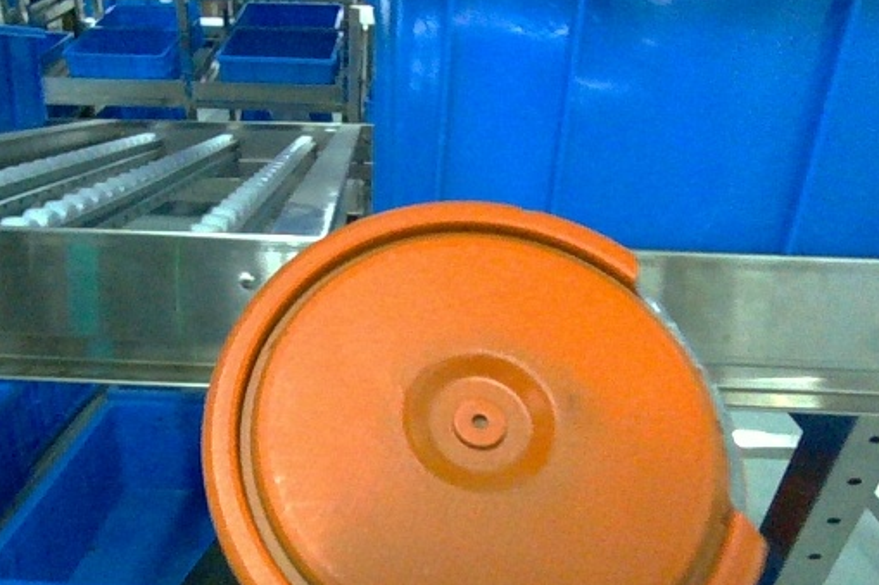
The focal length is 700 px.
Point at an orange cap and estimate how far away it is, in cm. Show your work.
Location: (465, 459)
Opposite edges: (229, 558), (706, 391)
Size in the image = sqrt((706 - 229)^2 + (558 - 391)^2) = 505 px
True size: about 4.8 cm
Depth = focal length * true size / size in the image = 700 * 4.8 / 505 = 6.7 cm
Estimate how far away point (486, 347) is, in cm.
6.5
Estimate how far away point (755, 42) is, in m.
0.348
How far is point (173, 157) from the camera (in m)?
0.926
